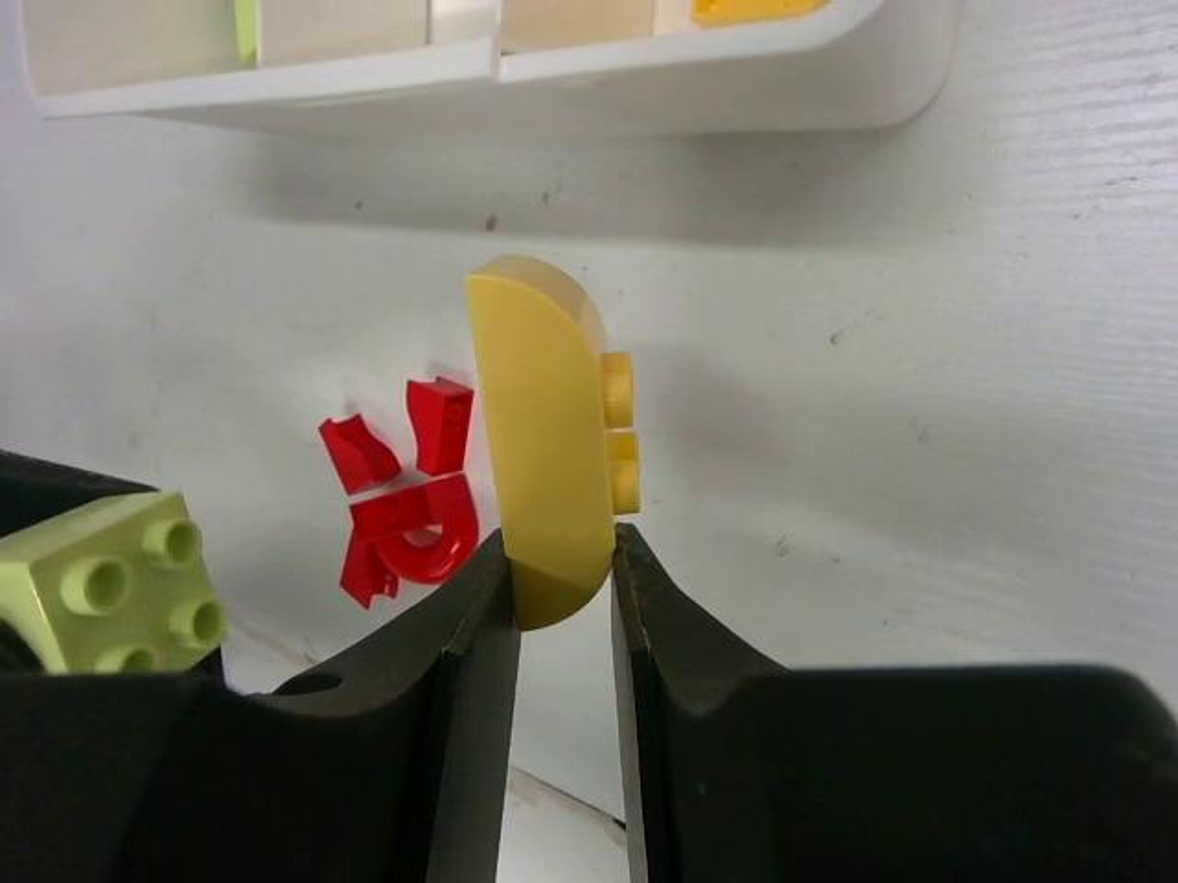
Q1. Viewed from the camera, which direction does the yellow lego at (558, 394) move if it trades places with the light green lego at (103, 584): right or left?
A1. Left.

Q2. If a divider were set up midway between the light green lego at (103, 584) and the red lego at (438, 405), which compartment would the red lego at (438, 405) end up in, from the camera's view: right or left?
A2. Right.

